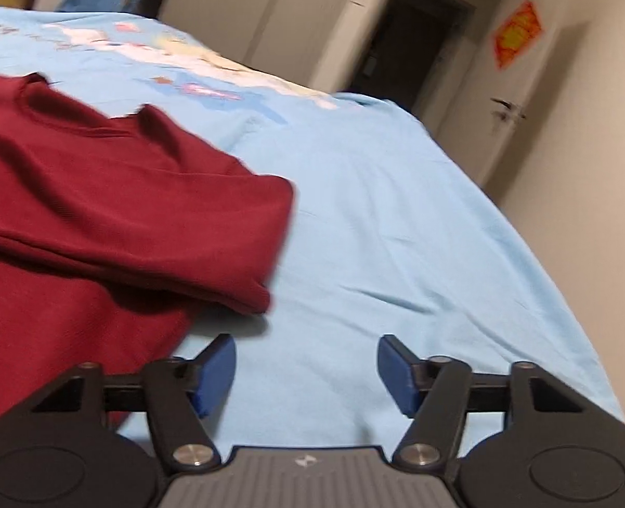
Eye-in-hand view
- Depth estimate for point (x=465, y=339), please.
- Point (x=465, y=339) appears at a camera distance of 0.8 feet.
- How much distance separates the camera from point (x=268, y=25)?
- From the lens, point (x=268, y=25) is about 7.6 feet away.
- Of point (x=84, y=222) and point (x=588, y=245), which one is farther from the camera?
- Of the two, point (x=588, y=245) and point (x=84, y=222), the farther is point (x=588, y=245).
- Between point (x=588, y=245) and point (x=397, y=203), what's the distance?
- Measured point to point, point (x=588, y=245) and point (x=397, y=203) are 4.7 feet apart.
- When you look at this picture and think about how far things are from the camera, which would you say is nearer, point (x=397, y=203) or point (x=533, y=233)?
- Looking at point (x=397, y=203) and point (x=533, y=233), what sits nearer the lens is point (x=397, y=203).
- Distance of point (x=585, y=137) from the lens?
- In this image, the depth of point (x=585, y=137) is roughly 5.0 feet.
